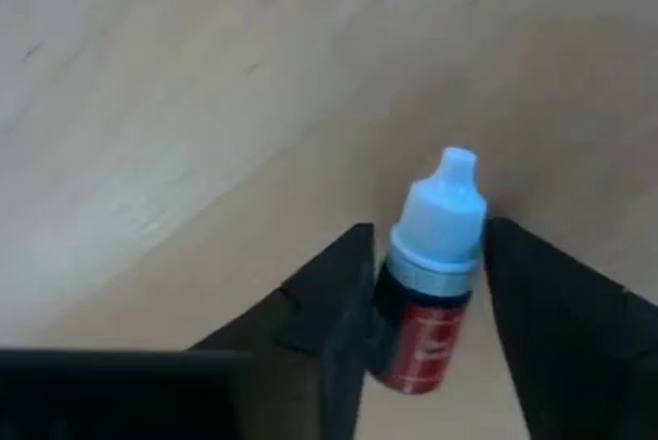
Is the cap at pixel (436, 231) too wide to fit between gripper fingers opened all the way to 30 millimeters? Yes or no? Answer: no
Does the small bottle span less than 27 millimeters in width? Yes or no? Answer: yes
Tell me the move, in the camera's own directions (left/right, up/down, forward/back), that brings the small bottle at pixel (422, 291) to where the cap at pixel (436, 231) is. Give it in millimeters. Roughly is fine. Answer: right by 3 millimeters, up by 11 millimeters, back by 1 millimeter
